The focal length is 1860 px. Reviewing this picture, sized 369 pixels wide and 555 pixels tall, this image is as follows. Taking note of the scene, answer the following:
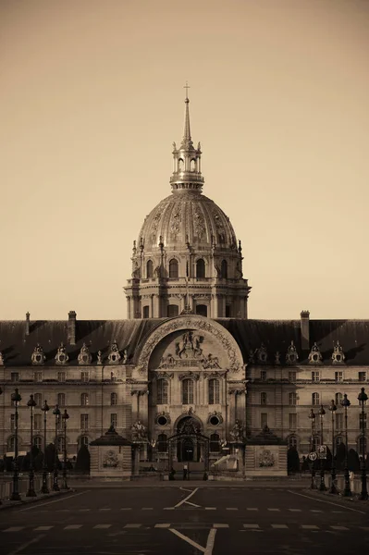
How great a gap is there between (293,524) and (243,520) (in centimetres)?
315

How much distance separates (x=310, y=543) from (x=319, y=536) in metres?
2.96

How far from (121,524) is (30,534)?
610 cm

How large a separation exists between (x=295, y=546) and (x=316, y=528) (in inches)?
330

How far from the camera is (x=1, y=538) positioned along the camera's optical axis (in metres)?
59.7

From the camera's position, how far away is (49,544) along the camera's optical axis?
57.7 metres

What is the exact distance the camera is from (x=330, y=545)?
5716 centimetres

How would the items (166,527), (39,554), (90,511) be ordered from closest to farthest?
(39,554) < (166,527) < (90,511)

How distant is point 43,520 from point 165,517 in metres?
4.77

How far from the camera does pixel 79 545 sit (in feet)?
188

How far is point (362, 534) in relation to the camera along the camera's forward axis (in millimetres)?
62094

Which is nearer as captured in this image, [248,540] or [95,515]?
[248,540]

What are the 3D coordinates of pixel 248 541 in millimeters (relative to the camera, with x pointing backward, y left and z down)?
(-58344, -2006, 8302)

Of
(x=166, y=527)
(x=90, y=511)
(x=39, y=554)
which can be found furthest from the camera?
(x=90, y=511)

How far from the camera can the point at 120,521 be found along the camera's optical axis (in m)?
69.6

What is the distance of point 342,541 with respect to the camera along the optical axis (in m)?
58.7

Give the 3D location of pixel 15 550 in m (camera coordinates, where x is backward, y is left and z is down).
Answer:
(-54.84, 5.00, 8.08)

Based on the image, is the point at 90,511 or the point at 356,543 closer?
the point at 356,543

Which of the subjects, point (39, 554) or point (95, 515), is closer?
point (39, 554)

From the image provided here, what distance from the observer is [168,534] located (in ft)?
201

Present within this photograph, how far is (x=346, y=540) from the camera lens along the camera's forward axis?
59.1m

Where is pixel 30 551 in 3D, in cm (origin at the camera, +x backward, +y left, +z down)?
(-5475, 456, 809)

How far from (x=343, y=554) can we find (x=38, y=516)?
74.3 ft
